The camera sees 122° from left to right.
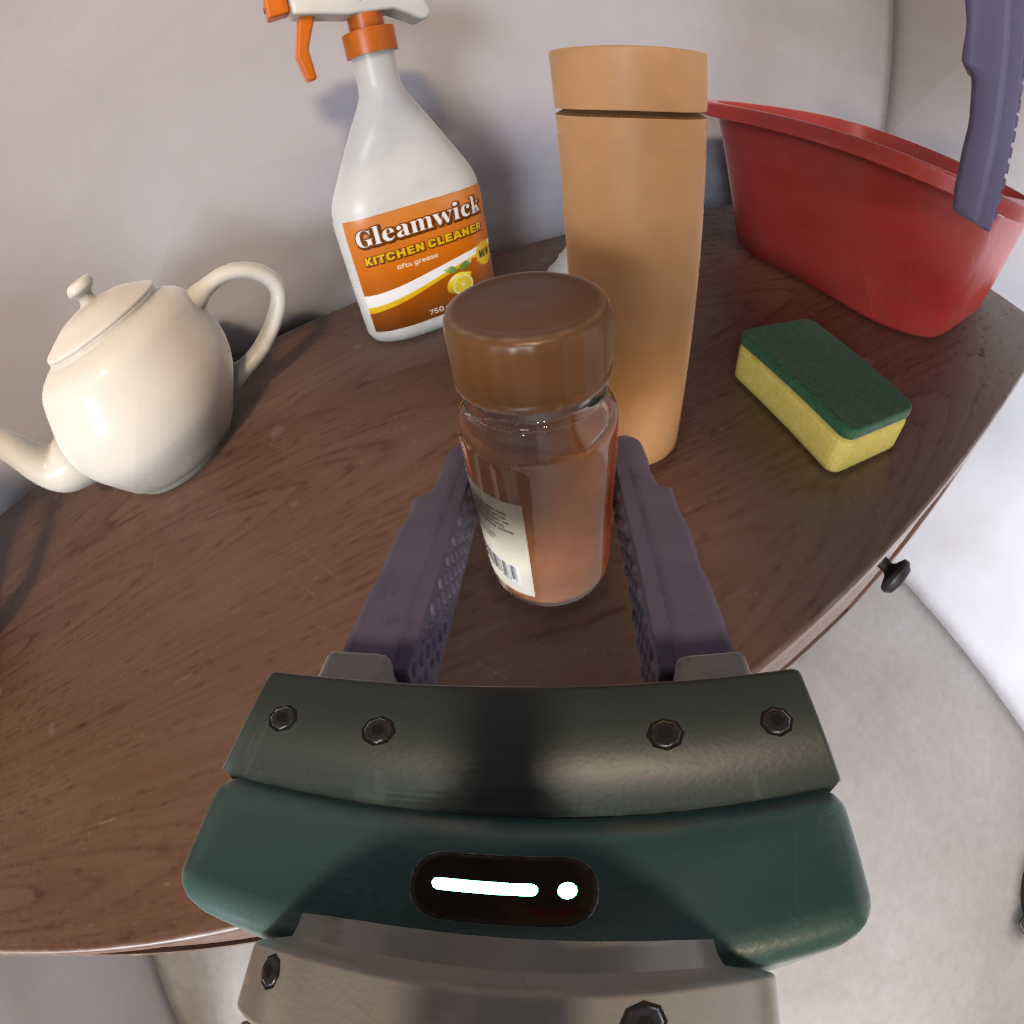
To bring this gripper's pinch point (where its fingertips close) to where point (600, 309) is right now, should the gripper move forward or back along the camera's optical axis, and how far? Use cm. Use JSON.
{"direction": "back", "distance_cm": 7.2}

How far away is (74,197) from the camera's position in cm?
20.1

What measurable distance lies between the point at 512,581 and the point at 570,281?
9.5 cm

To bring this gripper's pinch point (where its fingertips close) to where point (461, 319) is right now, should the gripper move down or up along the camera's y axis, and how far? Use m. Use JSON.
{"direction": "up", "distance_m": 0.024}

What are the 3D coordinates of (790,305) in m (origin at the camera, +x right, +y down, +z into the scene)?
(0.226, -0.168, 0.322)

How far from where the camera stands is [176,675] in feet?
0.604

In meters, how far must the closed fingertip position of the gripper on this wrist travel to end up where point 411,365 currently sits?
0.184

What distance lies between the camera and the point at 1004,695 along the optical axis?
681 mm

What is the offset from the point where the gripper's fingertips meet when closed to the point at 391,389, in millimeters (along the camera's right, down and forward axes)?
(-89, -61, 130)

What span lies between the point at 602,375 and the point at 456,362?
1.27 inches

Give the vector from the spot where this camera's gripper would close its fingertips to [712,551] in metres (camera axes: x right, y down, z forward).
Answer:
(0.075, 0.035, 0.029)

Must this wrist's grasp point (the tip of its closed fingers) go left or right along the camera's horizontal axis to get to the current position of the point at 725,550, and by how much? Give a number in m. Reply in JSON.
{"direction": "right", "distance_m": 0.081}

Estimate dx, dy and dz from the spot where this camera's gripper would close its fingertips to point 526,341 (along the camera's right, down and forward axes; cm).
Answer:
(-0.9, -1.5, -7.8)

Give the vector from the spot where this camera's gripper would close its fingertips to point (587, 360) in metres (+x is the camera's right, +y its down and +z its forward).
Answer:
(0.004, -0.014, -0.071)

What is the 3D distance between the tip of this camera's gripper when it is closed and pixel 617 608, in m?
0.066

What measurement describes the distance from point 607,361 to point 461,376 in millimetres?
33

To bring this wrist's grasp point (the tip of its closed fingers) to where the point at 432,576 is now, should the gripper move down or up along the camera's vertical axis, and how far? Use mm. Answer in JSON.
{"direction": "down", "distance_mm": 32}

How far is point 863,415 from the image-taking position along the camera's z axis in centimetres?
19.3

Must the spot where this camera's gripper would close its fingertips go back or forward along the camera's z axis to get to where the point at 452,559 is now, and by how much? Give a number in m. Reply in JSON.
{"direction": "back", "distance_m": 0.051}

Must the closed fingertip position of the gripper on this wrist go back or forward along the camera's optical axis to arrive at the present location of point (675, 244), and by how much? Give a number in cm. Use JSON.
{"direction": "back", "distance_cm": 2.5}
